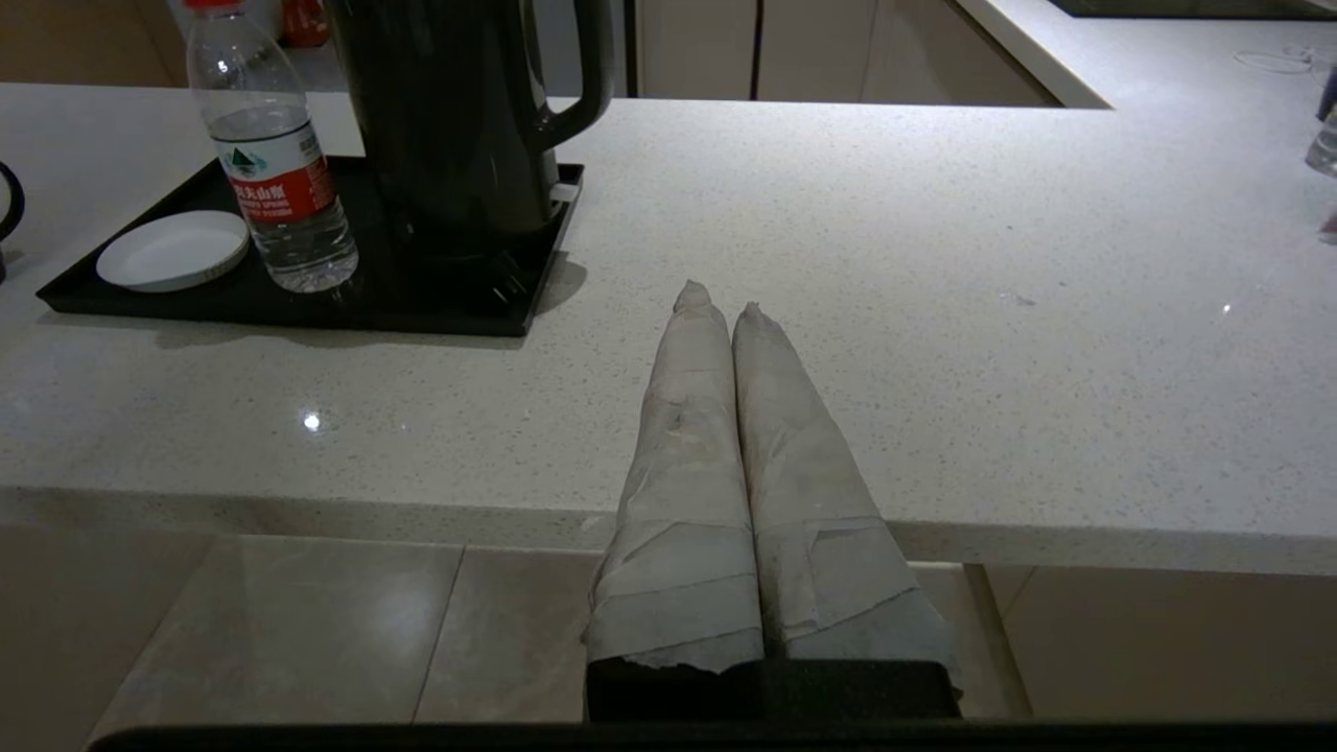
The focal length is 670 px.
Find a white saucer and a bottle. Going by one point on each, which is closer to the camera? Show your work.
White saucer: pixel (179, 252), depth: about 47.2 cm
Bottle: pixel (243, 76), depth: about 39.9 cm
Depths: 39.9 < 47.2
Answer: bottle
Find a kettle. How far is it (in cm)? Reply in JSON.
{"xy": [462, 126], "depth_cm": 44.0}
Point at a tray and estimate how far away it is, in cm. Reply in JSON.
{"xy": [392, 299], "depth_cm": 46.0}
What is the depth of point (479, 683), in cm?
107.8
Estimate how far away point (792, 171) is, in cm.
62.8
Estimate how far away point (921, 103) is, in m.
1.448
